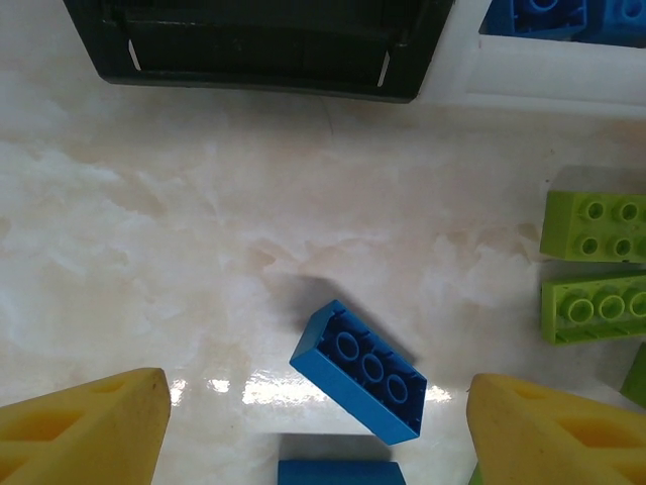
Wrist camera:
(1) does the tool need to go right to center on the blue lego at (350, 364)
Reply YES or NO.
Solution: YES
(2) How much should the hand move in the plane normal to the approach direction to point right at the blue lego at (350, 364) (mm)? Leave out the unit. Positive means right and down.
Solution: 14, 55
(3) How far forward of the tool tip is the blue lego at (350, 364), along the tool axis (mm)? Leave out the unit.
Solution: 69
